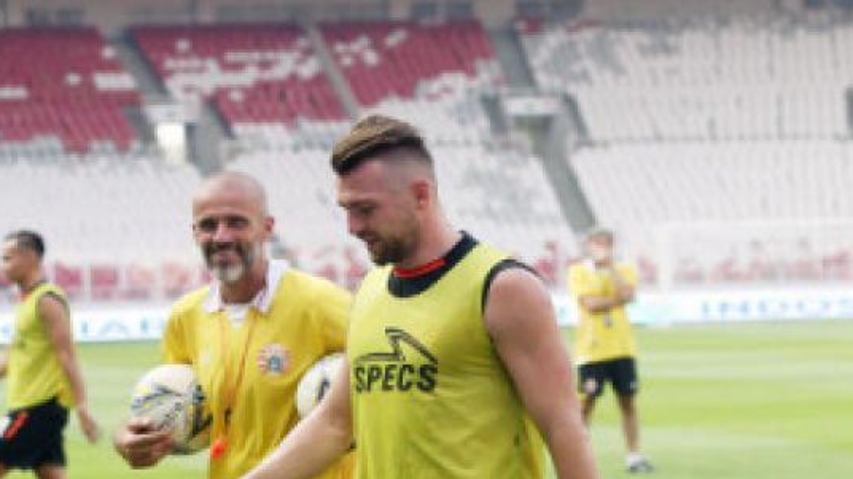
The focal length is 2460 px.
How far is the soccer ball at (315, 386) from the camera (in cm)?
778.5
